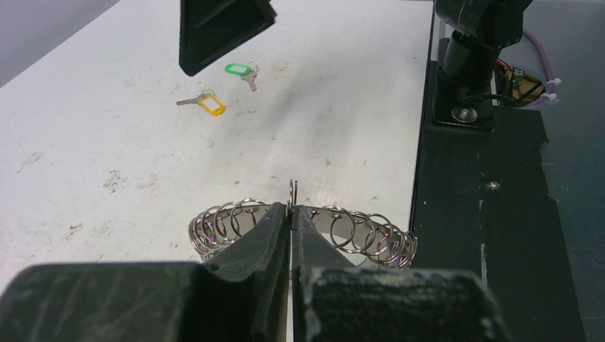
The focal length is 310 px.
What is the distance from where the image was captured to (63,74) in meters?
0.544

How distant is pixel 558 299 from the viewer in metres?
0.253

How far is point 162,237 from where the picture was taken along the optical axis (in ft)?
1.066

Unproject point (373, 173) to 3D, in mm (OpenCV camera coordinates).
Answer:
(82, -2, 351)

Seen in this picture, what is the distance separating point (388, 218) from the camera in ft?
1.032

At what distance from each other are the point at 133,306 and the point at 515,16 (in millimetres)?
413

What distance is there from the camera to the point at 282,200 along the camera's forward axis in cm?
33.9

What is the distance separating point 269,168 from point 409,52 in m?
0.307

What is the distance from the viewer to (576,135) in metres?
0.356

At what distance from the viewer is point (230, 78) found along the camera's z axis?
0.487 m

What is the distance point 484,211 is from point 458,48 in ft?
0.672

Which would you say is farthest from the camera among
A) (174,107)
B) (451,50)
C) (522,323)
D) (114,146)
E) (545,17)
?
(545,17)

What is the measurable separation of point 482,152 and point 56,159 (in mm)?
543

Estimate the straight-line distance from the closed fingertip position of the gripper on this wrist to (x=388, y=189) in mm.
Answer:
212

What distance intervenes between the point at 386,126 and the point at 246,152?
0.592 ft

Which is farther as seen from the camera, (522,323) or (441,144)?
(441,144)

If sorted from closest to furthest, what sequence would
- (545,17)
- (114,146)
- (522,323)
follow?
(522,323), (114,146), (545,17)

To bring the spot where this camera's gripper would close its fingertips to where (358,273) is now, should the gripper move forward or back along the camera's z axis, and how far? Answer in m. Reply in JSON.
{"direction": "back", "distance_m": 0.117}

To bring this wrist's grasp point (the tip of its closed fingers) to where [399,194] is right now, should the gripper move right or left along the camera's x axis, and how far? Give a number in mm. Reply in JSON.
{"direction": "right", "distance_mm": 111}

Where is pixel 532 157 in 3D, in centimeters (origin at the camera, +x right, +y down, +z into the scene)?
(26.0, -2.0, 34.2)

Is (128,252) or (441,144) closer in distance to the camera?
(128,252)

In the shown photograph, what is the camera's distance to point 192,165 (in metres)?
0.383

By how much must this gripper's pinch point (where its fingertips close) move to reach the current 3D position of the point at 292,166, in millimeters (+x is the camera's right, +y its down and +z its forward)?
(-4, -27, 218)

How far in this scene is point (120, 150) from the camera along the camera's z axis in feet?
1.352

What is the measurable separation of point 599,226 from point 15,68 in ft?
2.979

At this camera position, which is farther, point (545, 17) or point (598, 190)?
point (545, 17)

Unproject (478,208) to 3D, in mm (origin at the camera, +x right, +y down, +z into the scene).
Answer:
(180, 34, 310)
